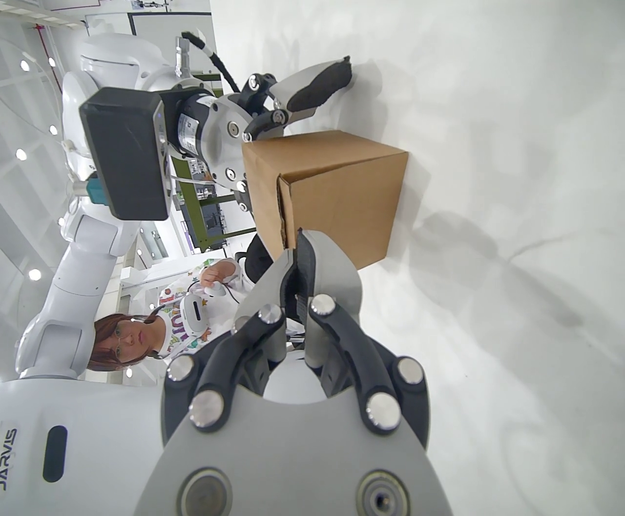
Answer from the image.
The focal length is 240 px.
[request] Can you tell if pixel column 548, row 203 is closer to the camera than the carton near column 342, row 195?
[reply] Yep
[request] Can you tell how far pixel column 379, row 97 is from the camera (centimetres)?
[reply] I'd say 14.1 cm.
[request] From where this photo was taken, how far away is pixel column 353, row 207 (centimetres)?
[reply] Depth: 13.8 cm.
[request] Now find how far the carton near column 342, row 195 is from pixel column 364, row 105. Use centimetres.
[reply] It comes to 7.6 cm.
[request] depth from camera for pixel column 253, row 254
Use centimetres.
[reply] Around 74.0 cm.
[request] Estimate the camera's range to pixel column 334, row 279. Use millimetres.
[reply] About 96 mm.
